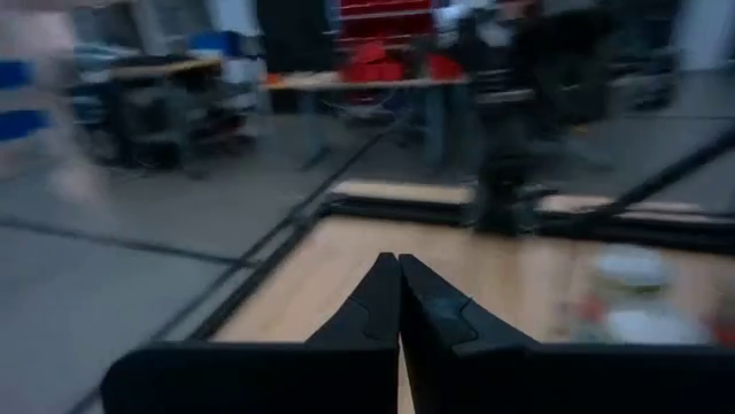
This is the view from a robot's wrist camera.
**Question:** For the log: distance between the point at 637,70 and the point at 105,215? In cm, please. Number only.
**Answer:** 391.5

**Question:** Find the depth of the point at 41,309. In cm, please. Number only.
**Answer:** 209.5

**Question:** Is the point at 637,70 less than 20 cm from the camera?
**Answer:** no

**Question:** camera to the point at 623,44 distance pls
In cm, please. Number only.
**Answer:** 35.2

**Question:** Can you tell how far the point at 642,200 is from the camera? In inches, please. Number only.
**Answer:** 21.8

